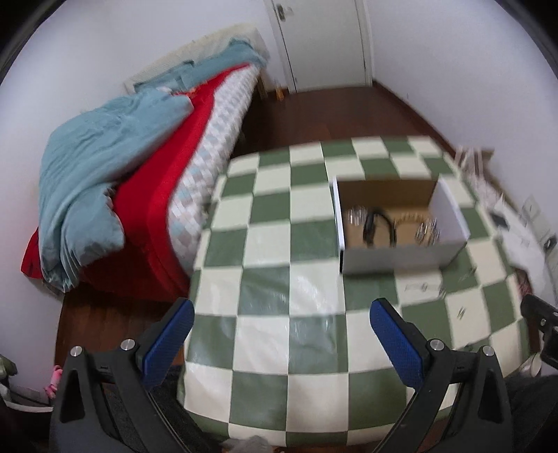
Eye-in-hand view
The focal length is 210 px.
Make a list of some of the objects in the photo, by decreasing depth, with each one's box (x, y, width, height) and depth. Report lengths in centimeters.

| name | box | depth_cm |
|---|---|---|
| blue blanket | [134, 39, 132, 53] | 141.4 |
| red blanket | [21, 65, 225, 236] | 48.1 |
| bed | [22, 24, 247, 277] | 41.2 |
| black wristwatch | [363, 208, 34, 39] | 28.9 |
| white cardboard box | [331, 178, 139, 96] | 28.3 |
| bed | [178, 137, 352, 309] | 25.4 |

